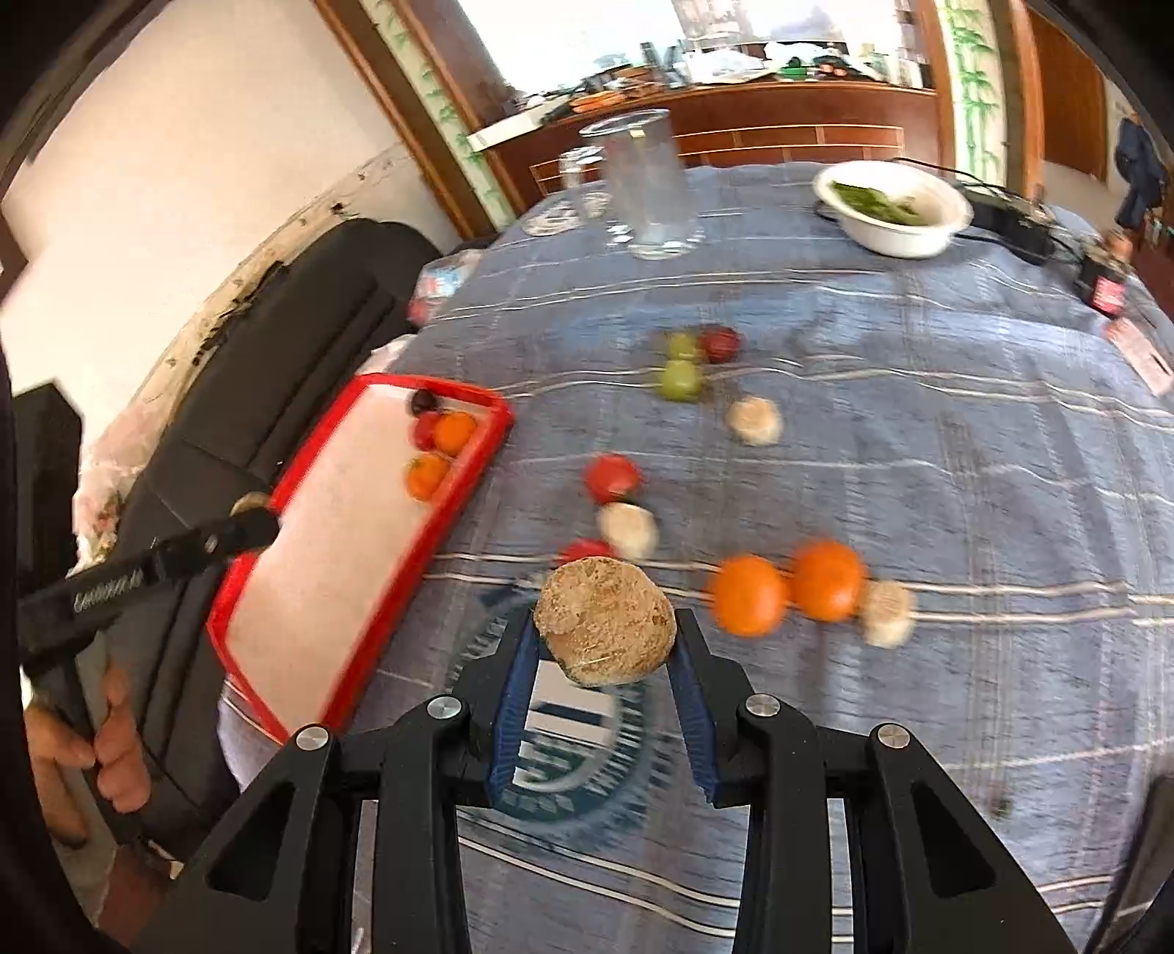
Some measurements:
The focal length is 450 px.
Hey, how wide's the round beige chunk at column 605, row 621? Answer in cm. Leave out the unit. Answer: 3.2
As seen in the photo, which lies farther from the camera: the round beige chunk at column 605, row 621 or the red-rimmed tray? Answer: red-rimmed tray
